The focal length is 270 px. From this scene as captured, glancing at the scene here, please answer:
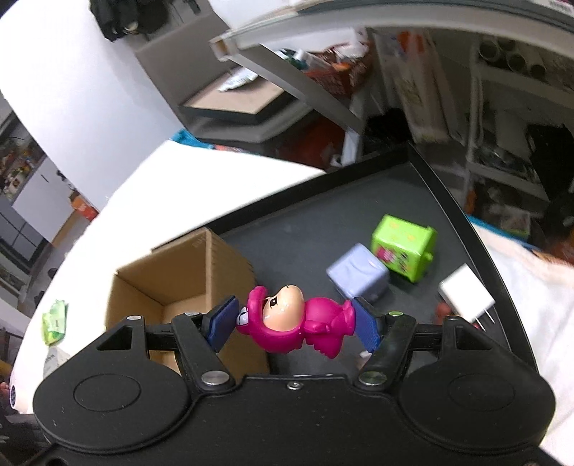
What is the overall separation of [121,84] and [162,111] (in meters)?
0.338

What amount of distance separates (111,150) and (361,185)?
5.040ft

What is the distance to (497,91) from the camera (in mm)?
439

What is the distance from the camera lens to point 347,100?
22.82 inches

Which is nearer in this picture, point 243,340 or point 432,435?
point 432,435

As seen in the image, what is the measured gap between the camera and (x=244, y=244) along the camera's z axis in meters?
0.335

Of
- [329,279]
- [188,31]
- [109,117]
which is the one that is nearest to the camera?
[329,279]

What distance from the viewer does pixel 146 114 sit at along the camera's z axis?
1310 mm

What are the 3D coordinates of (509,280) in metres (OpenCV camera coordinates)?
(0.199, 0.041, 0.187)

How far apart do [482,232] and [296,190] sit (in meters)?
0.218

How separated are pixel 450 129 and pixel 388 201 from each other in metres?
0.341

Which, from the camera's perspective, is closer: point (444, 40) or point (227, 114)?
point (444, 40)

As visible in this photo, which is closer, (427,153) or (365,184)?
(365,184)

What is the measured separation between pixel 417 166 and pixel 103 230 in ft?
2.254

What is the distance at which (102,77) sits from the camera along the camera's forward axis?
1010 mm

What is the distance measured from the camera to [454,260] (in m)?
0.226

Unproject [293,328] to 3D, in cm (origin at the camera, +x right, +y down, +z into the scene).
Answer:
(-0.1, 4.3, 12.0)

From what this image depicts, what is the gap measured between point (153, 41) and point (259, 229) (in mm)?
809

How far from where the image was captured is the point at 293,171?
381 millimetres

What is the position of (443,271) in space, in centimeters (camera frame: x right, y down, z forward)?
(14.1, 3.4, 22.4)

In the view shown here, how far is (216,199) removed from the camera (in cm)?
41.7

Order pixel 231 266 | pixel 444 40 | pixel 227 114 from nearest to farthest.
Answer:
pixel 231 266
pixel 444 40
pixel 227 114

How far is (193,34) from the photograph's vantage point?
0.687m
